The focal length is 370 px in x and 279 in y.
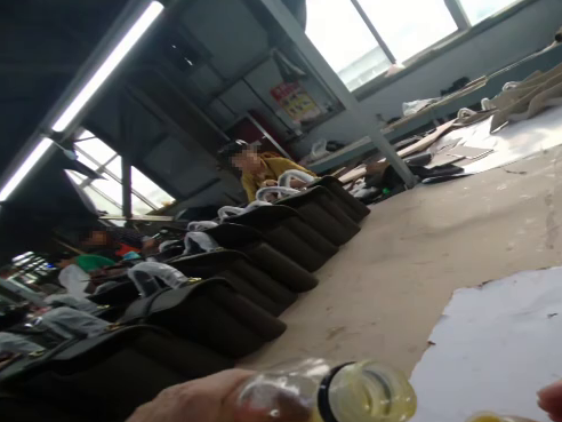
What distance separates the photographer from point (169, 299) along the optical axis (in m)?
0.582

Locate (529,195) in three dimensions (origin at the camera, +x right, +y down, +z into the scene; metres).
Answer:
(0.405, -0.047, 0.540)

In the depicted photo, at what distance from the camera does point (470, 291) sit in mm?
381

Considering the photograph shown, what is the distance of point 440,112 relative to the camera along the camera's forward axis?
3.532 meters

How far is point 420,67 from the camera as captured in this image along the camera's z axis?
4467 millimetres

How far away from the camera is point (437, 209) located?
0.721 metres

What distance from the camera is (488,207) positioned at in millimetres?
591

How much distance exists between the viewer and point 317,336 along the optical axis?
502 millimetres

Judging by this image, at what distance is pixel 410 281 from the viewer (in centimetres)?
50.7

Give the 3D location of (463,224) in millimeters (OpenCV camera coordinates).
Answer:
(309, 21, 589)

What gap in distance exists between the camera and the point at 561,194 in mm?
477

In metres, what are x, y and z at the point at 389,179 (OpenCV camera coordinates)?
(0.306, -0.128, 1.059)
